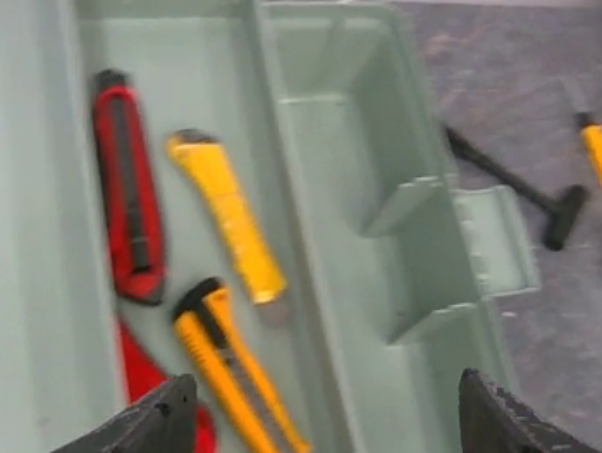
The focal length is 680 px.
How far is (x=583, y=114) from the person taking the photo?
28.41 inches

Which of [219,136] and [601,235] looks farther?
[601,235]

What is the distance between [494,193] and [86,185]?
0.33 m

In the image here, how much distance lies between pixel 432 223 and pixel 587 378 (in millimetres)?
218

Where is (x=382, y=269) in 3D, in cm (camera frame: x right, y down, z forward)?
(7.3, 3.9, 59.5)

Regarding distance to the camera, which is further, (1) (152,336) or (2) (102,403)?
(1) (152,336)

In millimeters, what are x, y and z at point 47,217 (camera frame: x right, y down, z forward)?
(-129, -4, 351)

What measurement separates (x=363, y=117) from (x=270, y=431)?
349 millimetres

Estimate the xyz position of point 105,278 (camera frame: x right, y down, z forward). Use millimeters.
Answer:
(-88, 24, 307)

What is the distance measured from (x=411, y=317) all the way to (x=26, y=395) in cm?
34.6

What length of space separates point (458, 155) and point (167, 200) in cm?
32.8

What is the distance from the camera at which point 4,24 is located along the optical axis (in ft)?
1.29

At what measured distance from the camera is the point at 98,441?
10.3 cm

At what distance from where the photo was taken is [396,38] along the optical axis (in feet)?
1.90

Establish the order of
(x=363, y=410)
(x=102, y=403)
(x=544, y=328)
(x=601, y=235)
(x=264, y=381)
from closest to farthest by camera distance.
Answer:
1. (x=102, y=403)
2. (x=264, y=381)
3. (x=363, y=410)
4. (x=544, y=328)
5. (x=601, y=235)

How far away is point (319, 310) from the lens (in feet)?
1.32

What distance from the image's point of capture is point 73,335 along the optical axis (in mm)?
329

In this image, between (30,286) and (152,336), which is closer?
(30,286)

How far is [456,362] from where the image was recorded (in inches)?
20.53

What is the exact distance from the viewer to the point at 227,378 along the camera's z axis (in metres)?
0.39

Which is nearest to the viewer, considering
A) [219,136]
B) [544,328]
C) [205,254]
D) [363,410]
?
[205,254]

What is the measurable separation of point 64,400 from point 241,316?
0.13m

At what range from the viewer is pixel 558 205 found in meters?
0.65
